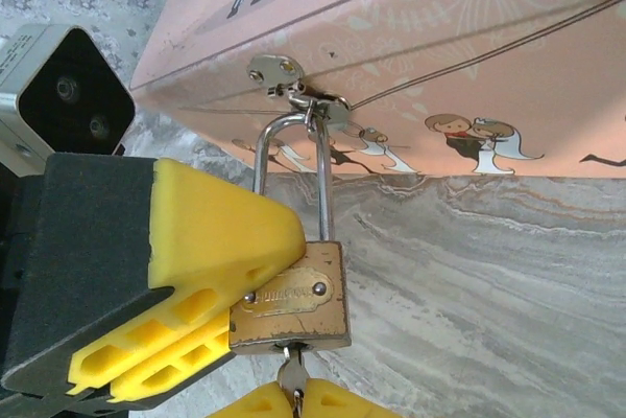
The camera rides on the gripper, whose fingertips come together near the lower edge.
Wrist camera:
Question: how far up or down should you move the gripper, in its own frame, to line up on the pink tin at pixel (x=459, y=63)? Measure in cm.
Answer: up by 7.1 cm

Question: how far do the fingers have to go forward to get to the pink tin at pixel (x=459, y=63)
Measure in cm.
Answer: ~3.5 cm

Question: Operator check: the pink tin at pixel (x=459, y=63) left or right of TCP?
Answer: right

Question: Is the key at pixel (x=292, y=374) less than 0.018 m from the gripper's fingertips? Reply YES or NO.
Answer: YES

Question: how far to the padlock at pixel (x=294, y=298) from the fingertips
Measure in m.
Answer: ~0.025 m

